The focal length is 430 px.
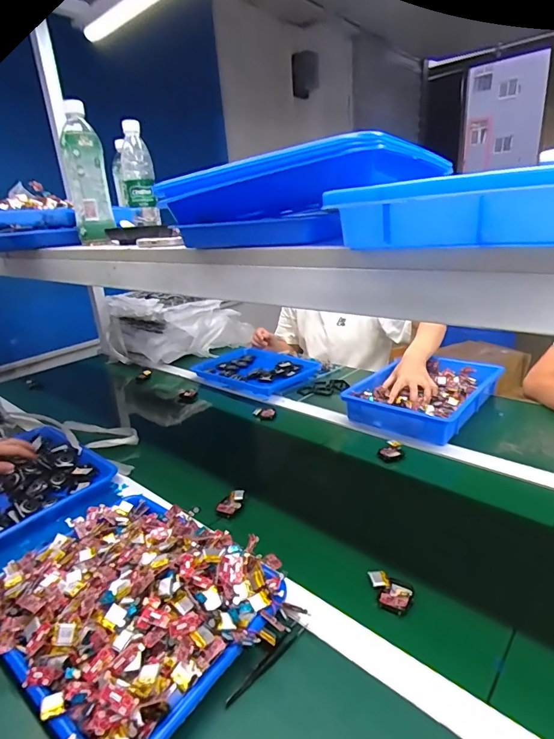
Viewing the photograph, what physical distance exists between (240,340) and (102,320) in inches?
18.84

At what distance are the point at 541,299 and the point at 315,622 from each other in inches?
16.58

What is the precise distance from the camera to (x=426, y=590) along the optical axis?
52.7 centimetres

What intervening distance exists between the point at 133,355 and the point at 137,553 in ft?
3.12

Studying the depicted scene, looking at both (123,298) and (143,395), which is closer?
(143,395)

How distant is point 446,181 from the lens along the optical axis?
270 millimetres

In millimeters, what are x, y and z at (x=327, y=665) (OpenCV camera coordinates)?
(52, 307, 442)

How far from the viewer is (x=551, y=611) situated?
1.00 metres

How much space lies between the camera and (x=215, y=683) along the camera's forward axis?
0.41 metres

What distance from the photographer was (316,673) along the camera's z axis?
0.44m

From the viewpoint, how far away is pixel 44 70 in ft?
3.70

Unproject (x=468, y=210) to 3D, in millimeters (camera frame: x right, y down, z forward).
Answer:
(122, -101, 272)

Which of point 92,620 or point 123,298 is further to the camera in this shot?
point 123,298

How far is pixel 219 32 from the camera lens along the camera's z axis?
6.364ft

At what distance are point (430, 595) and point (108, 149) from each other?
3.270 feet

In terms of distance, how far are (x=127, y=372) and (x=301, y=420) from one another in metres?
0.78

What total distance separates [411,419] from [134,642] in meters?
0.62

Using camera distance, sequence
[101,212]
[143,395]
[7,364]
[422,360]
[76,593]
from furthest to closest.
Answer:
[7,364] → [143,395] → [422,360] → [101,212] → [76,593]

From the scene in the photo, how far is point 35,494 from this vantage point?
2.358ft

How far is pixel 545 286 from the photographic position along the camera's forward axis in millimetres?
274

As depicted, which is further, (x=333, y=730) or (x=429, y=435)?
(x=429, y=435)

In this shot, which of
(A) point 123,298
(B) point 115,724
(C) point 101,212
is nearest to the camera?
(B) point 115,724

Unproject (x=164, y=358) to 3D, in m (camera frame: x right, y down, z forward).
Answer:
(-0.353, -0.035, 1.343)
